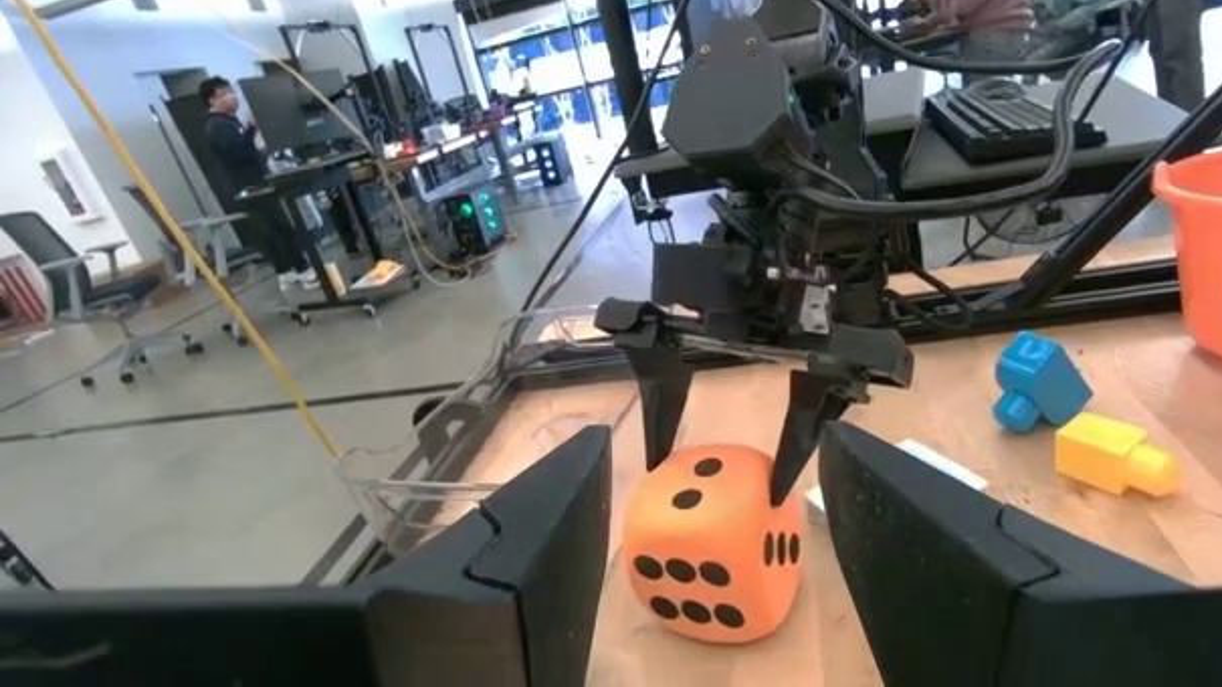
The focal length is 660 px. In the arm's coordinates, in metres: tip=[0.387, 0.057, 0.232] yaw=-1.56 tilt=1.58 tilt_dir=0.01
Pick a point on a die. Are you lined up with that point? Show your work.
Die: at (711, 552)
Spot straight below the gripper: below the picture
Error right in the picture ≈ -0.017 m
Error up in the picture ≈ 0.177 m
Picture right, in the arm's axes = (cos(yaw), sin(yaw)) = (cos(-1.56), sin(-1.56)) = (0.011, -1.000)
Picture up, in the arm's axes = (-sin(yaw), cos(yaw)) = (1.000, 0.011)
Move = error right · picture right + error up · picture up = -0.017 · (0.011, -1.000) + 0.177 · (1.000, 0.011) = (0.177, 0.019) m
Target = tip + move = (0.387, 0.057) + (0.177, 0.019) = (0.564, 0.076) m
Length of the move = √(0.177² + 0.019²) = 0.178 m
Lined up (within 0.02 m)? 0.178 ≥ 0.02, so no
